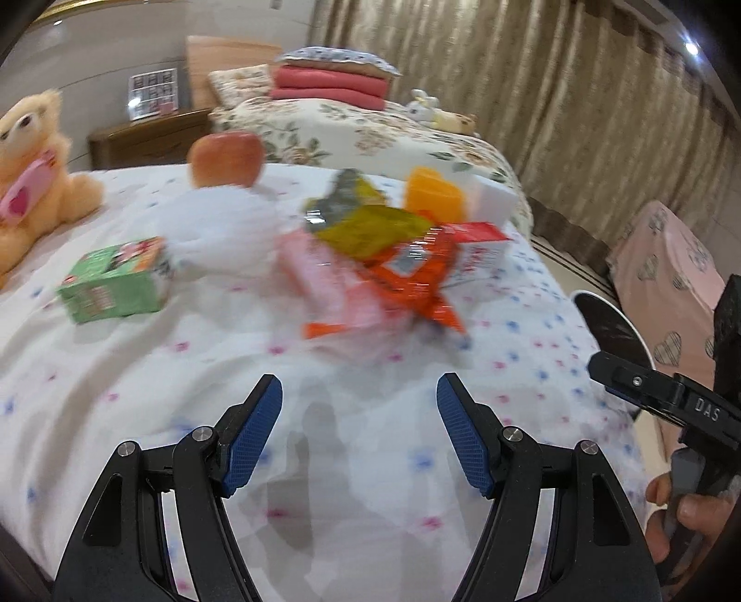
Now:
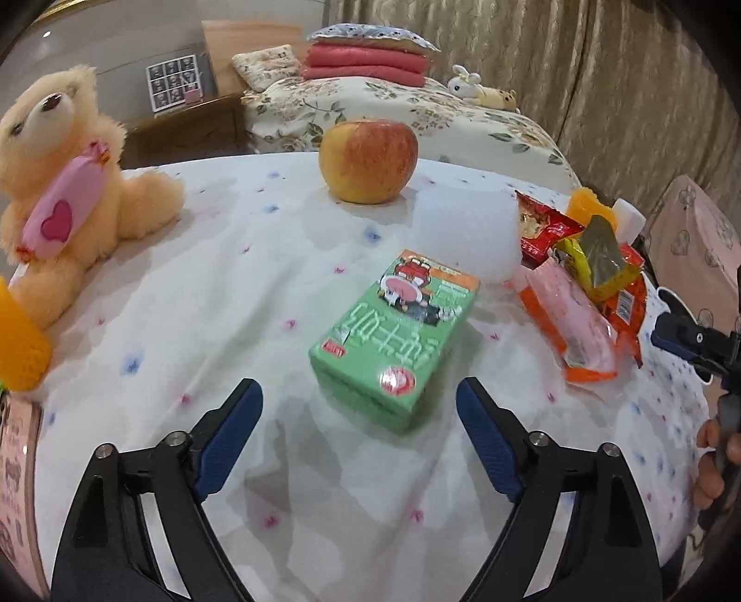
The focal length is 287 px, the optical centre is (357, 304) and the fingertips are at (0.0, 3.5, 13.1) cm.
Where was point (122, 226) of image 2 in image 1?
[62, 212]
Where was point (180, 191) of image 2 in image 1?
[100, 191]
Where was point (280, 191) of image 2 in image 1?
[166, 193]
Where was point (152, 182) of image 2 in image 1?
[80, 182]
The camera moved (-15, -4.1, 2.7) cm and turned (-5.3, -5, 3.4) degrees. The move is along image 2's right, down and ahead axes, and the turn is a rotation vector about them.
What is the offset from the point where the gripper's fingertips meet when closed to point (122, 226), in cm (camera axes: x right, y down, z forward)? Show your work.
Match in image 1: (62, 212)
Lens distortion: too large to triangulate
Estimated depth ≈ 18.8 cm
Right of the camera ≈ -21.3 cm
Down from the camera ≈ -7.1 cm
From the fingertips = (right, down, depth) − fingertips = (-21.3, -7.1, 18.8) − (0.0, 3.5, 13.1) = (-21.3, -10.6, 5.7) cm
Between the fingers? no
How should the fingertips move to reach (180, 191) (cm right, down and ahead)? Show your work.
Match in image 1: (100, 191)
Lens distortion: too large to triangulate
Estimated depth ≈ 21.8 cm
Right of the camera ≈ -16.7 cm
Down from the camera ≈ -10.7 cm
From the fingertips = (right, down, depth) − fingertips = (-16.7, -10.7, 21.8) − (0.0, 3.5, 13.1) = (-16.7, -14.2, 8.7) cm
Between the fingers? no
